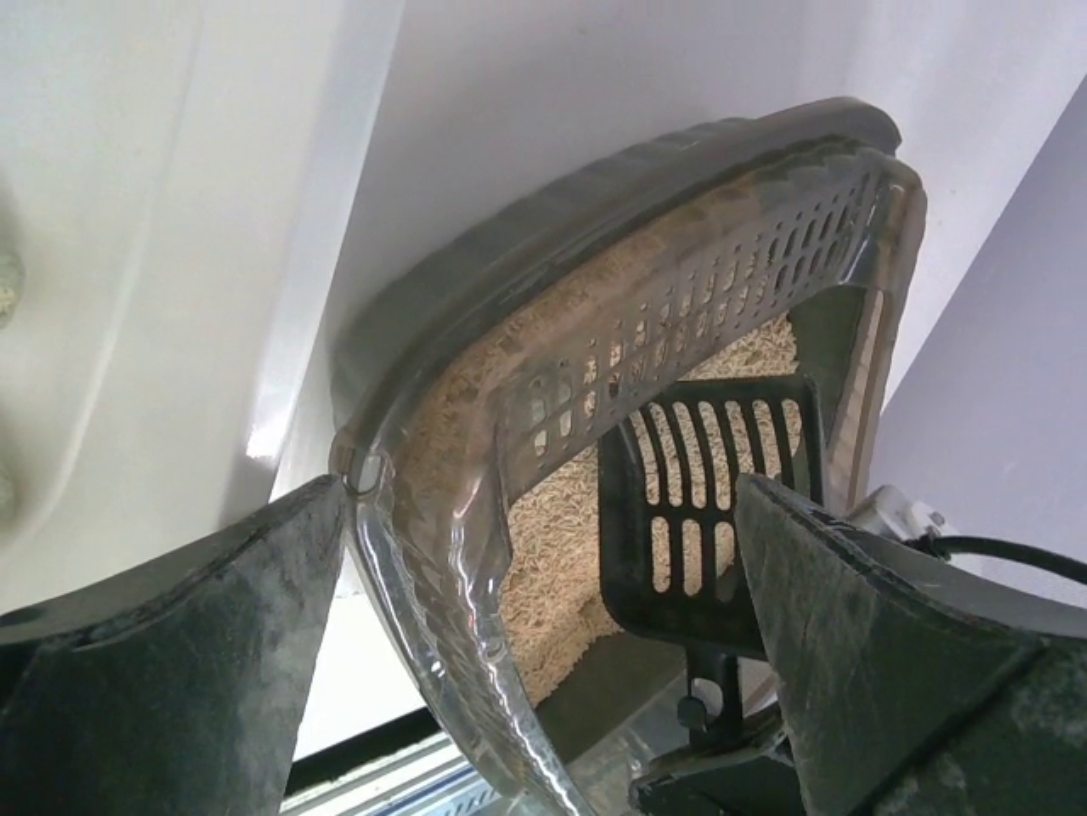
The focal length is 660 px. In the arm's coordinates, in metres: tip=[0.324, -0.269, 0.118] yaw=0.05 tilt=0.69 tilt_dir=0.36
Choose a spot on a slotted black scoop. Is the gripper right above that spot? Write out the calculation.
Slotted black scoop: pixel (705, 510)
Where the gripper would land: (474, 431)
Offset right in the picture ≈ 0.098 m
Offset up in the picture ≈ -0.091 m
Picture right, in the arm's axes = (cos(yaw), sin(yaw)) = (cos(0.05), sin(0.05)) = (0.999, 0.050)
Picture up, in the arm's axes = (-sin(yaw), cos(yaw)) = (-0.050, 0.999)
Move = offset right × picture right + offset up × picture up = 0.098 × (0.999, 0.050) + (-0.091) × (-0.050, 0.999) = (0.102, -0.086) m
Goal = tip + move = (0.324, -0.269) + (0.102, -0.086) = (0.426, -0.355) m
Distance to move = √(0.102² + (-0.086)²) = 0.133 m
Lined up (within 0.02 m)? 0.133 ≥ 0.02, so no
